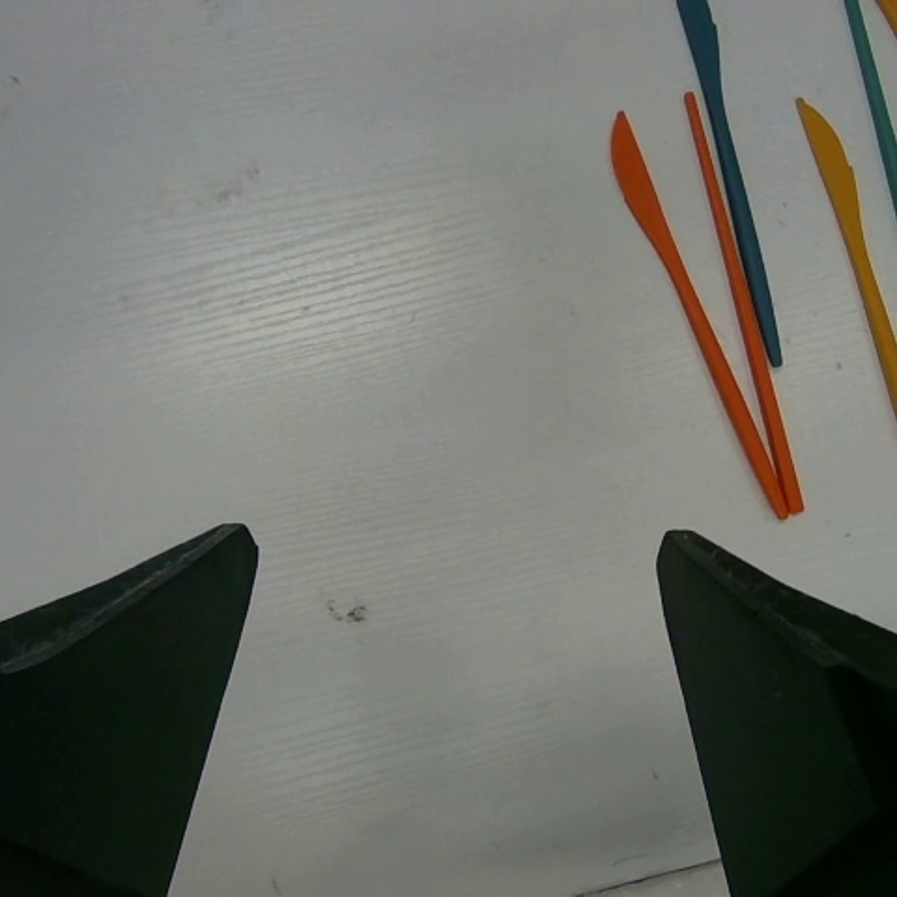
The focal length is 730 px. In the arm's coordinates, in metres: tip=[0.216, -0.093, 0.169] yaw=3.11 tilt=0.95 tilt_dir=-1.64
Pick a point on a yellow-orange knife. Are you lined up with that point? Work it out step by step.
Yellow-orange knife: pixel (873, 301)
Spot straight below the gripper: (447, 527)
Error right in the image: about 0.182 m
Error up in the image: about 0.097 m
Image right, in the arm's axes = (cos(yaw), sin(yaw)) = (cos(3.11), sin(3.11)) = (-1.000, 0.032)
Image up, in the arm's axes = (-sin(yaw), cos(yaw)) = (-0.032, -1.000)
Move = error right * image right + error up * image up = 0.182 * (-1.000, 0.032) + 0.097 * (-0.032, -1.000) = (-0.185, -0.091) m
New position = tip + move = (0.216, -0.093) + (-0.185, -0.091) = (0.031, -0.184) m
Distance to move = sqrt((-0.185)^2 + (-0.091)^2) = 0.206 m
Lined up (within 0.02 m)? 0.206 >= 0.02, so no
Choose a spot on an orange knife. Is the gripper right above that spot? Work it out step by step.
Orange knife: pixel (694, 309)
Spot straight below the gripper: (447, 527)
Error right in the image: about 0.103 m
Error up in the image: about 0.092 m
Image right, in the arm's axes = (cos(yaw), sin(yaw)) = (cos(3.11), sin(3.11)) = (-1.000, 0.032)
Image up, in the arm's axes = (-sin(yaw), cos(yaw)) = (-0.032, -1.000)
Move = error right * image right + error up * image up = 0.103 * (-1.000, 0.032) + 0.092 * (-0.032, -1.000) = (-0.106, -0.089) m
New position = tip + move = (0.216, -0.093) + (-0.106, -0.089) = (0.110, -0.182) m
Distance to move = sqrt((-0.106)^2 + (-0.089)^2) = 0.138 m
Lined up (within 0.02 m)? 0.138 >= 0.02, so no
